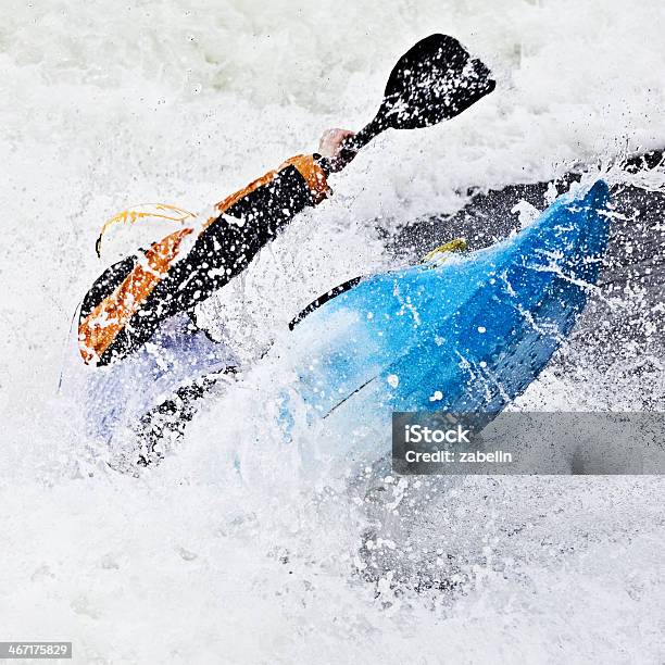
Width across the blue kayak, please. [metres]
0.57
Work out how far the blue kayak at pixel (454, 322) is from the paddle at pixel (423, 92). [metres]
0.83
